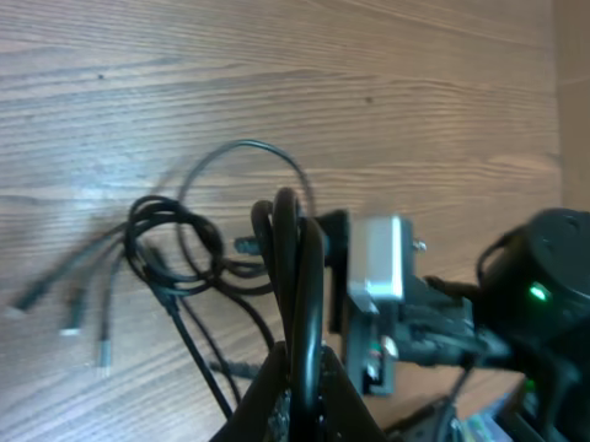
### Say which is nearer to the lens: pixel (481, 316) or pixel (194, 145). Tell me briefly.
pixel (481, 316)

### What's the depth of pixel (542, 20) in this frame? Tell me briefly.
Somewhere near 761 mm.

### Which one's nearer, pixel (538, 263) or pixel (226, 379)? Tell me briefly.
Pixel (538, 263).

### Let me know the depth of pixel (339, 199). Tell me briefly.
509 mm from the camera.

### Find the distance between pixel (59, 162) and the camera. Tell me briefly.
Depth: 353 mm.

